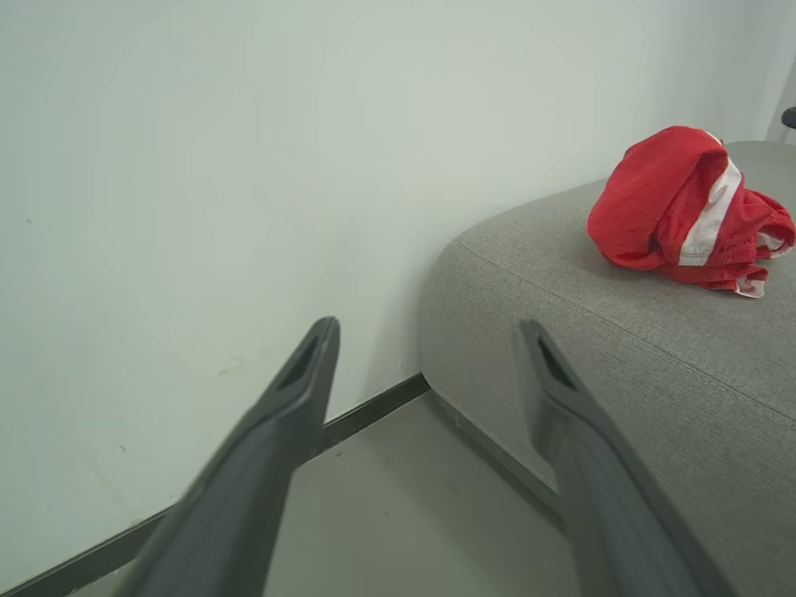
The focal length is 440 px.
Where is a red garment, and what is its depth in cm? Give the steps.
Location: (683, 224)
Edges: (616, 169), (756, 259)
Size in the image = √((756 − 616)² + (259 − 169)²) = 166 px
Physical size ≈ 14.8 cm
Depth = focal length × physical size ÷ size in the image = 440 × 14.8 ÷ 166 = 39.2 cm
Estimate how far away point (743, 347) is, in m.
0.356
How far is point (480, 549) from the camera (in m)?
0.536
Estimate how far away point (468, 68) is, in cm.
52.6
